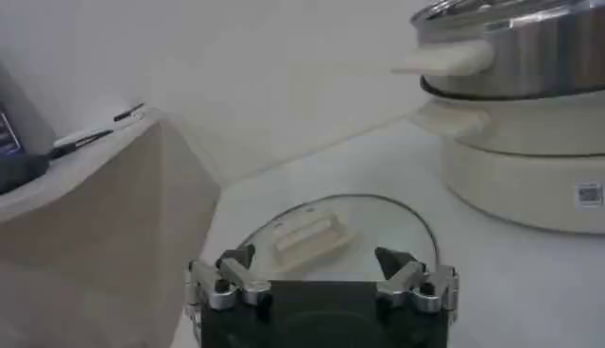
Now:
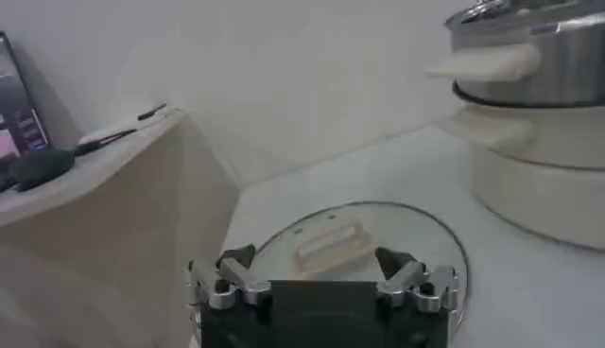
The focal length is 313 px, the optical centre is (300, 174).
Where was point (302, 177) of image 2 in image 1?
[282, 173]
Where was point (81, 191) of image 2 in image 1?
[55, 194]
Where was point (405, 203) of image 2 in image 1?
[380, 195]
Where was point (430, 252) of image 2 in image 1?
[406, 242]
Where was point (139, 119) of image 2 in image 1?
[115, 120]
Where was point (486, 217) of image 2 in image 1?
[456, 206]
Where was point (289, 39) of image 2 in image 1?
[265, 36]
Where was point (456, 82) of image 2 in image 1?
[423, 77]
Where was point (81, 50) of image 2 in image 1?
[51, 51]
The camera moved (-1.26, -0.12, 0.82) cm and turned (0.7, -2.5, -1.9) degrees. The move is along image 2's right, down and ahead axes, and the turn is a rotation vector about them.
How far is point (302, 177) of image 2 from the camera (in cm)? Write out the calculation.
Match in image 1: (282, 173)
Lens distortion: small
With the camera's turn undone = (282, 173) rotated by (-0.7, 2.5, 1.9) degrees = (296, 176)
Disparity in x = 296 − 302 = -6 px, too small to triangulate
Depth ≈ 65.7 cm
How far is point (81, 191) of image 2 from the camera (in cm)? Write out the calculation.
Match in image 1: (55, 194)
Lens distortion: small
With the camera's turn undone = (55, 194) rotated by (-0.7, 2.5, 1.9) degrees = (76, 189)
Disparity in x = 76 − 81 = -5 px, too small to triangulate
Depth ≈ 34.5 cm
